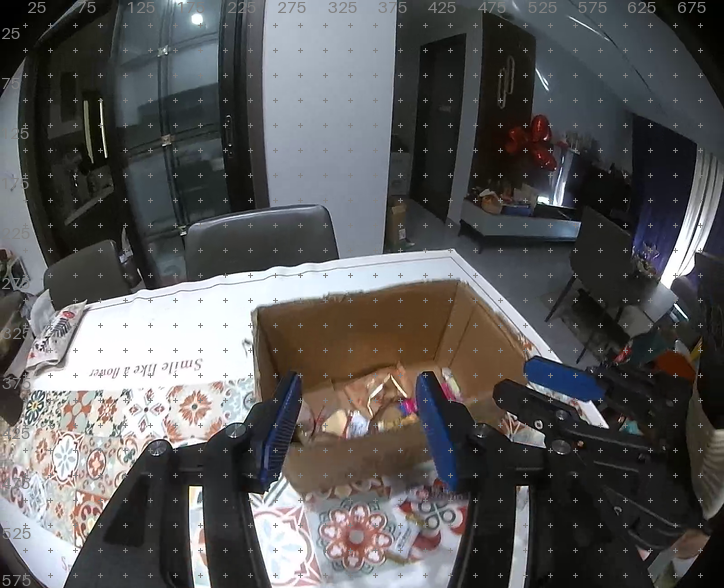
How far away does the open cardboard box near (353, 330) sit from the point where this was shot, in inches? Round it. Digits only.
12
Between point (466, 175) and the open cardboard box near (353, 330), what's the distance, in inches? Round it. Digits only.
99
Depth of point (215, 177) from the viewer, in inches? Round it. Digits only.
45
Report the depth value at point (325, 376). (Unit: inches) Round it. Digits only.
14
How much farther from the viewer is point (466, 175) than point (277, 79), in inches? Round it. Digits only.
55
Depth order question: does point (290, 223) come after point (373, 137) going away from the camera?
no
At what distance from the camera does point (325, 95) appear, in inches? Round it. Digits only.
38
